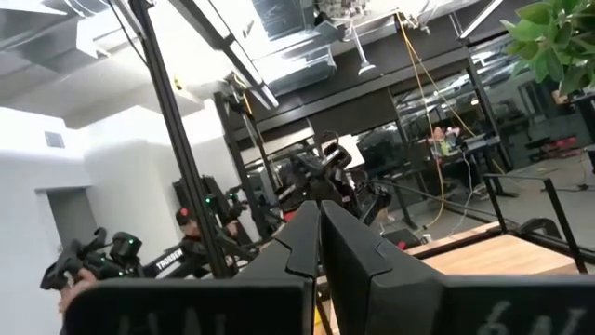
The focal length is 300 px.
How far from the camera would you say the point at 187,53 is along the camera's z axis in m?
3.114

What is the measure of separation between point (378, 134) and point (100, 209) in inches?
151.02

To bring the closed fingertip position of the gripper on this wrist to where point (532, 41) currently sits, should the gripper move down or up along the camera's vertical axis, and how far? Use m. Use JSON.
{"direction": "up", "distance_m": 0.146}

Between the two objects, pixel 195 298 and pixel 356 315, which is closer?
pixel 195 298

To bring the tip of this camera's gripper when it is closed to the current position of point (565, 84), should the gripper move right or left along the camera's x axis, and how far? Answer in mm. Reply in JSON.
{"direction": "right", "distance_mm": 269}

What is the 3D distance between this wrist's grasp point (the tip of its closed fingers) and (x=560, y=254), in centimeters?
60.9

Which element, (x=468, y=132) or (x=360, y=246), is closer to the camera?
(x=360, y=246)

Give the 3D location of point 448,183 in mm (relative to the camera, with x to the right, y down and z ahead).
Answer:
(2060, 242, 4066)

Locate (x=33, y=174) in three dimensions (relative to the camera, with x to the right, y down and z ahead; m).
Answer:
(-2.571, 0.087, 2.959)

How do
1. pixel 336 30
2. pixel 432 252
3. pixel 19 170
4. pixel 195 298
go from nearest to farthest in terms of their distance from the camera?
pixel 195 298
pixel 432 252
pixel 19 170
pixel 336 30

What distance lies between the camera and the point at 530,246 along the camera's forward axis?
1.814 ft

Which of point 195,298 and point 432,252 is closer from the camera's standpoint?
point 195,298

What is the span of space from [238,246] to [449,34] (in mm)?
4697

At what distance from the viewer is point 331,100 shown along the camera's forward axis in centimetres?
446.4

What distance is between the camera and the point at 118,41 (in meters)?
2.634

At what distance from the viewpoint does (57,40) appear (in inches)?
91.40

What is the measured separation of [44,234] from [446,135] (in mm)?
4734

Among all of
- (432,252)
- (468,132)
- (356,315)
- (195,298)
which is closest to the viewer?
(195,298)

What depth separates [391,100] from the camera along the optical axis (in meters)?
4.375

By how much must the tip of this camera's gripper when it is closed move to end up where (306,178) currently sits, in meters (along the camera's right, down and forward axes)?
(0.014, 0.008, 0.543)

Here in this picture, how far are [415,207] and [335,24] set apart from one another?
2.527 meters

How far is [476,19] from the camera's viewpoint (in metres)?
4.231

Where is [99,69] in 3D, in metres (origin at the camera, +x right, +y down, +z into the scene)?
(-1.850, -0.909, 2.851)

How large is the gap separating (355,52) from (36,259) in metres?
4.418

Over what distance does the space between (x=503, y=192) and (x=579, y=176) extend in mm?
732

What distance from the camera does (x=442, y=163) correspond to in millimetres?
4066

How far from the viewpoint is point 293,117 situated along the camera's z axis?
4.502 metres
